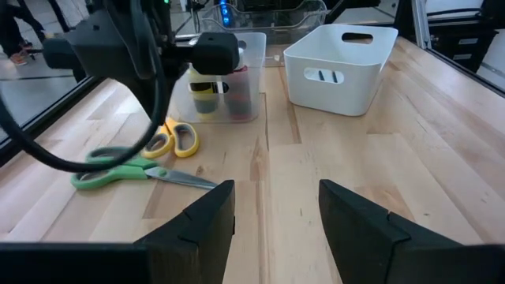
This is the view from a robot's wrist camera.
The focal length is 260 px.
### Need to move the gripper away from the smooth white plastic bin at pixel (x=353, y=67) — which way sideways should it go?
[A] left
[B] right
[A]

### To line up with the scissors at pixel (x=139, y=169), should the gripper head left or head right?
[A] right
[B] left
[B]

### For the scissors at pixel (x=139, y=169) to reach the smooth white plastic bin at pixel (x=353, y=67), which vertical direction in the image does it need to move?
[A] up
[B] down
[A]

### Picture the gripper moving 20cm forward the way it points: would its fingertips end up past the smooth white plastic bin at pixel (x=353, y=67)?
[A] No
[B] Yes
[A]

